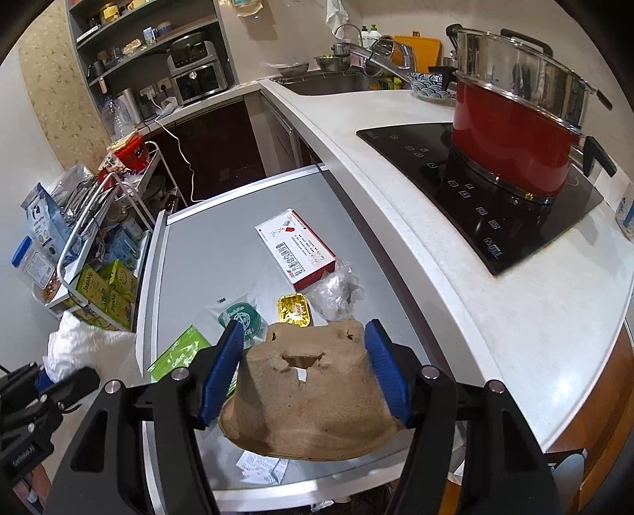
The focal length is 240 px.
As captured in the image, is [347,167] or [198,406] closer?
[198,406]

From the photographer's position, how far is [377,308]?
29.2cm

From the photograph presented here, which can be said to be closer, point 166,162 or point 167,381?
point 167,381

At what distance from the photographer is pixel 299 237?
1.173ft

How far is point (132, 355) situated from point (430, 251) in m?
0.250

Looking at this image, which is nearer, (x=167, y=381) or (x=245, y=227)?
(x=167, y=381)

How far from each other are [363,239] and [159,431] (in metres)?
0.351

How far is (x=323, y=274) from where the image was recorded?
324 mm

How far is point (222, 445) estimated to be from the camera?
21.4cm

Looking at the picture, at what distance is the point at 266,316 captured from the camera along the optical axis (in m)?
0.312

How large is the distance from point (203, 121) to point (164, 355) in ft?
4.089

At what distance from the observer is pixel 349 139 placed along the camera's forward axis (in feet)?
1.080

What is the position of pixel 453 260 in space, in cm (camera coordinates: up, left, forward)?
(0.6, -12.3, 17.7)

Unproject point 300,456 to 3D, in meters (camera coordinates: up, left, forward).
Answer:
(-0.078, 0.002, 0.078)

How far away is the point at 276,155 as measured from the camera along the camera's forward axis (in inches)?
53.44

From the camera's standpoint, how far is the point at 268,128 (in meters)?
1.212

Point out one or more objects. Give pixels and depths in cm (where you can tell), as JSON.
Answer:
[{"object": "steel pot", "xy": [523, 75]}, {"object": "counter", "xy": [455, 285], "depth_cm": 16.3}, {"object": "black cooktop", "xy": [476, 189], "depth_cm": 21.9}]

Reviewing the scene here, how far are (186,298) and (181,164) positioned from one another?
116.5 cm
